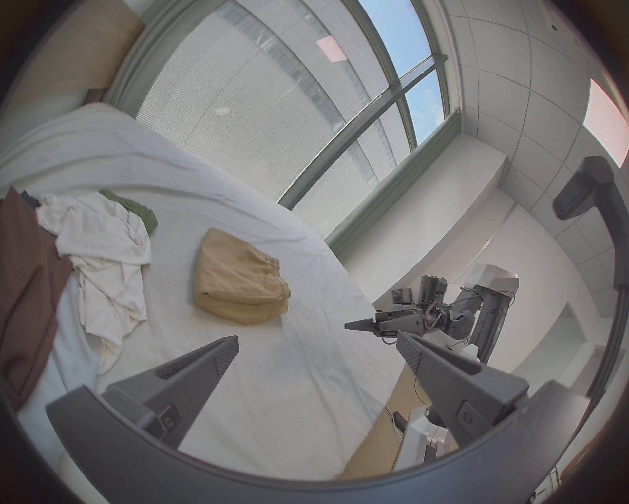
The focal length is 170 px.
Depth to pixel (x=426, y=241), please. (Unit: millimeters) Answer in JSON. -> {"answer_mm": 1781}
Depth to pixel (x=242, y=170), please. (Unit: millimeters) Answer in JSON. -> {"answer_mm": 1170}
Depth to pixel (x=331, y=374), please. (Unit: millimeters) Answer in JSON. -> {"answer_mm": 405}
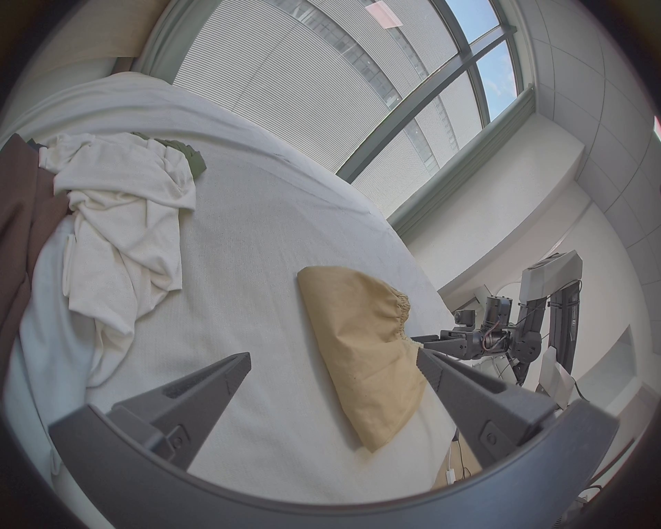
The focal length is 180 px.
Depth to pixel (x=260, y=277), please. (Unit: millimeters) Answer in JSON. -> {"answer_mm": 225}
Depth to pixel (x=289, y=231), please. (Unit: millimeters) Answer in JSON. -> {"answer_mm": 335}
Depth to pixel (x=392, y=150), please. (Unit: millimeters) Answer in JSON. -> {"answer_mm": 1258}
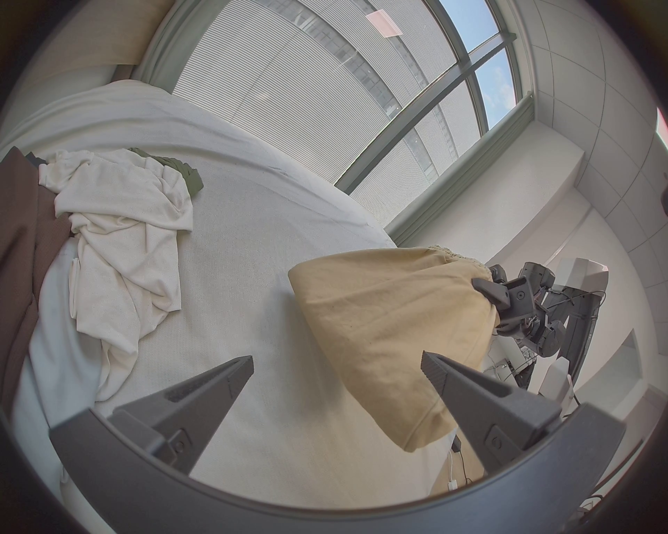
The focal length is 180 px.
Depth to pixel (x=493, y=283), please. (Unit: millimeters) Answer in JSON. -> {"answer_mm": 164}
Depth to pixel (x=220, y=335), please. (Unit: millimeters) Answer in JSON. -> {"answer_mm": 168}
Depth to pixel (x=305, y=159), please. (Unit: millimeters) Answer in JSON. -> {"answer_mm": 1165}
